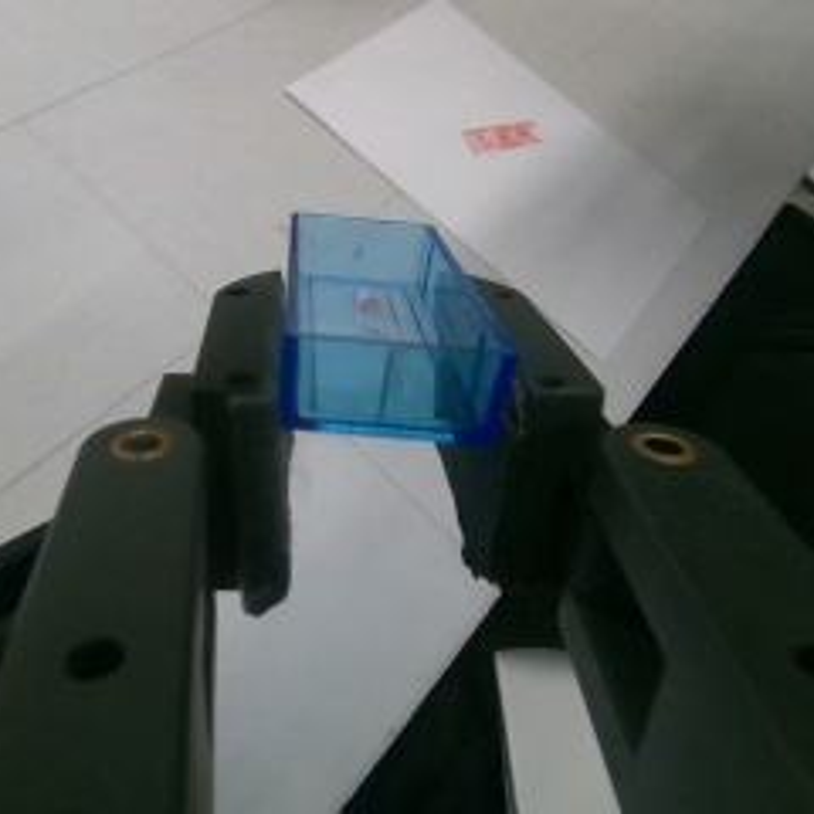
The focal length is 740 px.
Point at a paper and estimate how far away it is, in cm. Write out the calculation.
Position in the image: (568, 211)
Endpoints: (367, 41), (655, 288)
Size in pixels = √((655 - 367)² + (288 - 41)²) = 379 px
Physical size ≈ 14.6 cm
Distance from the camera = focal length × physical size / size in pixels = 740 × 14.6 / 379 = 28.5 cm
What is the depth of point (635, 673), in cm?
7.2
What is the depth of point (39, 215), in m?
0.211
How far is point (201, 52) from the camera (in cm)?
25.9
